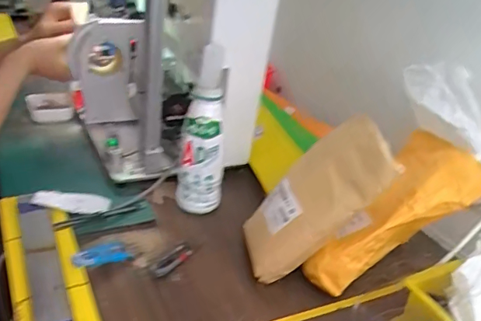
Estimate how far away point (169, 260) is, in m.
0.617
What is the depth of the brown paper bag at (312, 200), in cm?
58.6
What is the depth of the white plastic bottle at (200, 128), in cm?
68.1
